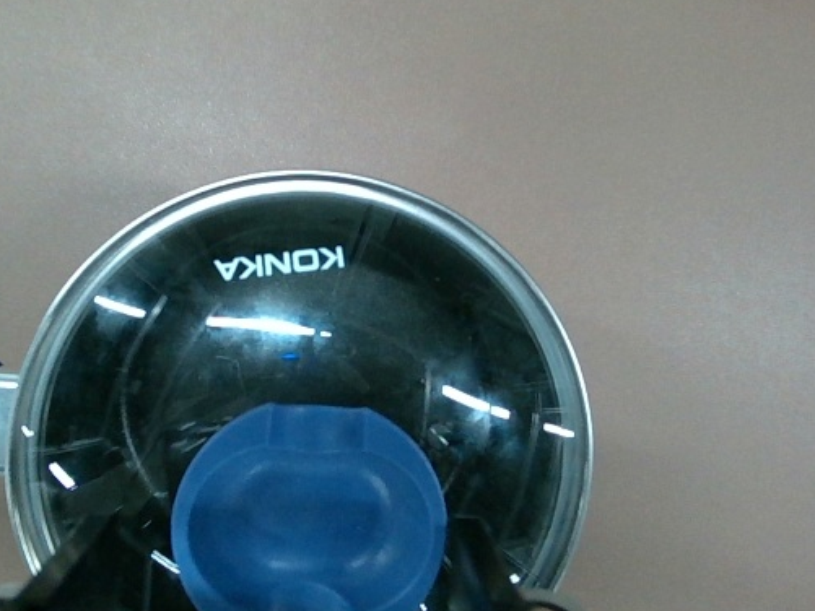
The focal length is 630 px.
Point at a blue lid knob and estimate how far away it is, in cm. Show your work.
Pixel: (309, 525)
Edges: (171, 525), (445, 534)
Size in pixels = sqrt((445 - 171)^2 + (534 - 525)^2) = 274 px
Physical size: about 5.9 cm
Depth = focal length * physical size / size in pixels = 630 * 5.9 / 274 = 13.6 cm
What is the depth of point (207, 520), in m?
0.135
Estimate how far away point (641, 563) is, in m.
0.284
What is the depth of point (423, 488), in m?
0.136
